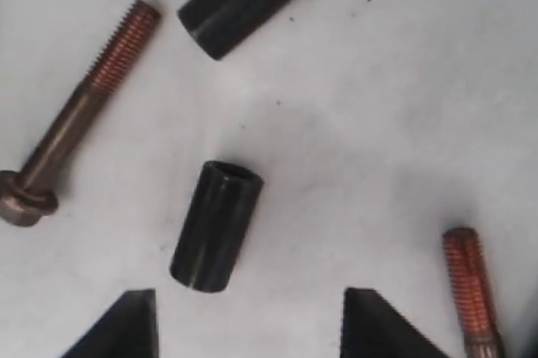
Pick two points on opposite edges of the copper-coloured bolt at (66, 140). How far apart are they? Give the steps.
True size ≈ 6.6 cm
Endpoints: (4, 219), (153, 33)
Size in pixels = √((153 − 4)² + (219 − 33)²) = 238 px
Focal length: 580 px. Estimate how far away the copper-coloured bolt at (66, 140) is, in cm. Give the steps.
Depth = focal length × true size / size in pixels = 580 × 6.6 / 238 = 16.1 cm
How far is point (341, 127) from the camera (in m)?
0.159
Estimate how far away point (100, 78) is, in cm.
15.6
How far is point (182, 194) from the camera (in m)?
0.169
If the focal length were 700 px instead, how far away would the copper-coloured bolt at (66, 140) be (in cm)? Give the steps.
Depth = focal length × true size / size in pixels = 700 × 6.6 / 238 = 19.4 cm
